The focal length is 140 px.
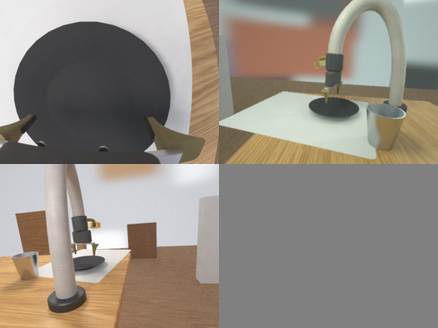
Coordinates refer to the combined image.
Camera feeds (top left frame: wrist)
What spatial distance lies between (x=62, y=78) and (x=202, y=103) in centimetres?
19.4

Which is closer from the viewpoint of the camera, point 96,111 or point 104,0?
point 104,0

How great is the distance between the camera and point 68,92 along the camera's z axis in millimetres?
156

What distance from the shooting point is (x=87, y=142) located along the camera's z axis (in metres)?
0.174

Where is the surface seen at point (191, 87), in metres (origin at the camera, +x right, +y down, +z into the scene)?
(0.109, 0.007, 0.162)

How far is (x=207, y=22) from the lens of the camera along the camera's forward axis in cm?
13.9

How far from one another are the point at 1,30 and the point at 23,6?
4.5 cm

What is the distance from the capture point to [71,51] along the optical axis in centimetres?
13.8

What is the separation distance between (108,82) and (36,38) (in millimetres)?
100

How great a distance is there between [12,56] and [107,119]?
147mm

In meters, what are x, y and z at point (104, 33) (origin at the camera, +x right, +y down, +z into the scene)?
(-0.004, -0.047, 0.127)

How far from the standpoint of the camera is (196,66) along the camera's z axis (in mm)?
155

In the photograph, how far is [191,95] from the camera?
16.5cm

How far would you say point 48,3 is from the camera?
0.430 ft

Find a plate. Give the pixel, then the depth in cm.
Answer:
[91,88], 15.5 cm

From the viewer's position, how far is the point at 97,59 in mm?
145
